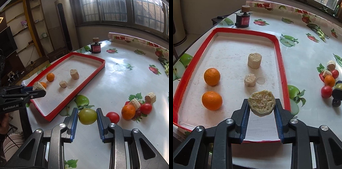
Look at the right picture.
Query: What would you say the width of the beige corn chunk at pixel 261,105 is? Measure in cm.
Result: 2.8 centimeters
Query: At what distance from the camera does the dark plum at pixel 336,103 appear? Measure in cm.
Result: 20.2 centimeters
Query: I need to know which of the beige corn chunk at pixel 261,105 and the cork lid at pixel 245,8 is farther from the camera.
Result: the cork lid
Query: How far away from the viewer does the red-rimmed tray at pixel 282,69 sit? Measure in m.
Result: 0.230 meters
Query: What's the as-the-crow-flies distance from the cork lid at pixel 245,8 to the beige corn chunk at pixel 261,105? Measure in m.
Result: 0.372 meters
